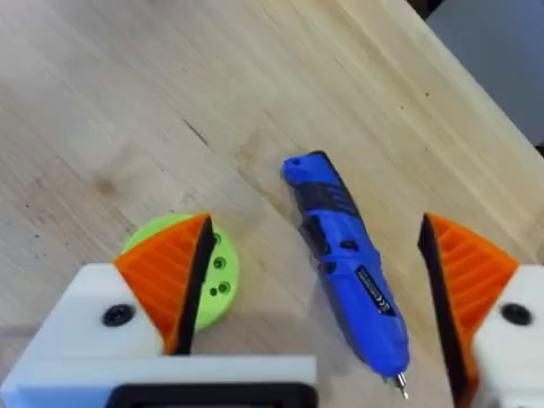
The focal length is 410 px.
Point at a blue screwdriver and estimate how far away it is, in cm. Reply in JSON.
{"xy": [348, 278], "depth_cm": 33.1}
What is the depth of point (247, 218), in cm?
36.1
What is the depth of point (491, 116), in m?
0.52
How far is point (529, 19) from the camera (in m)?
1.25
